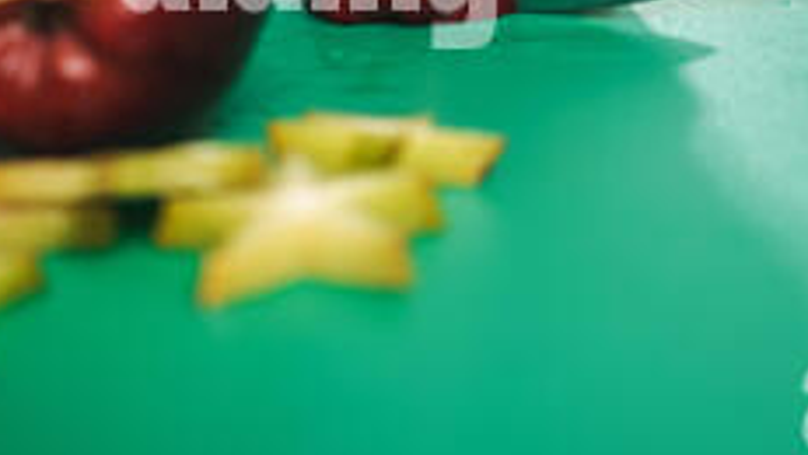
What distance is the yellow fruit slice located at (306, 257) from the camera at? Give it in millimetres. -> 566 millimetres
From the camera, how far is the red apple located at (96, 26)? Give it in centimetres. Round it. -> 62 centimetres
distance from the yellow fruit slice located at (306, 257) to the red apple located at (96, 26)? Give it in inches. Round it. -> 4 inches
